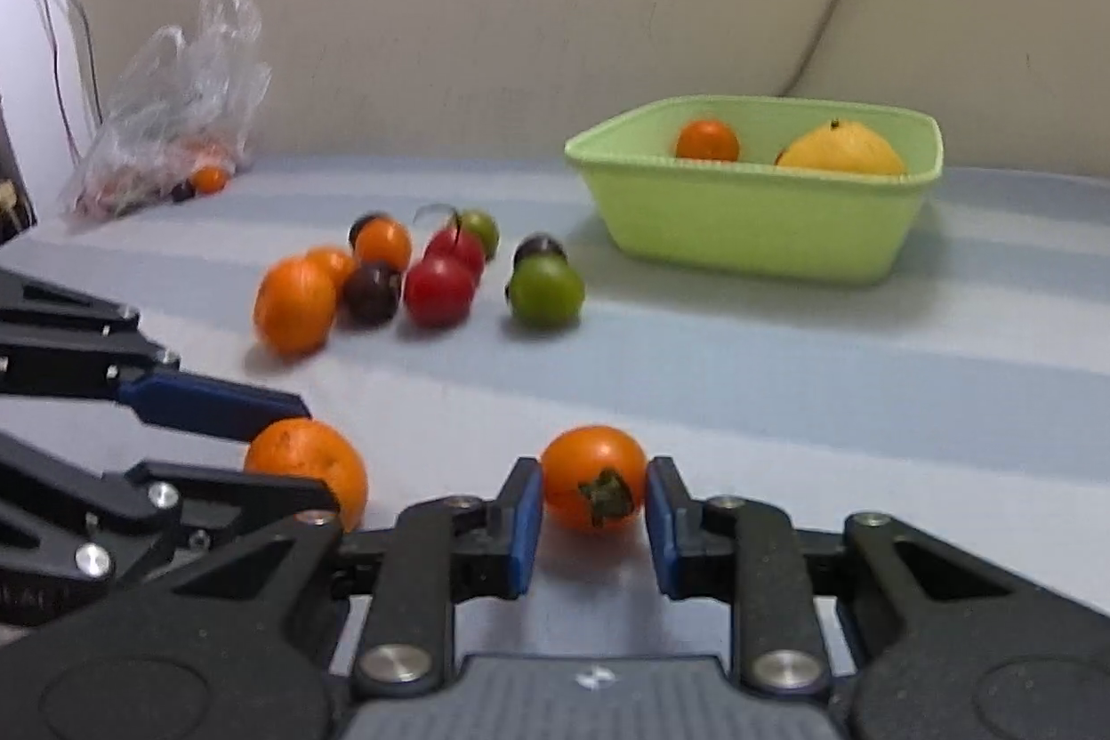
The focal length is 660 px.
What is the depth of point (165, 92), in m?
0.528
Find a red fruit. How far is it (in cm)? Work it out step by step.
Pixel: (440, 289)
Edge pixels: (439, 254), (439, 327)
Size in the image = 327 - 254 = 73 px
Real size ~ 3.0 cm
Depth = focal length * real size / size in the image = 660 * 3.0 / 73 = 27.1 cm
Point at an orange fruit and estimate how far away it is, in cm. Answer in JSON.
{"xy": [297, 446], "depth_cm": 15.7}
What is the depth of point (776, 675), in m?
0.054
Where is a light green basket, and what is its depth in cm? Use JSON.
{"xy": [757, 217], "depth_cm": 25.7}
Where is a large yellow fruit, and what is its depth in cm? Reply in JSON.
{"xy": [856, 148], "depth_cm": 25.6}
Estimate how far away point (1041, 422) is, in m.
0.177
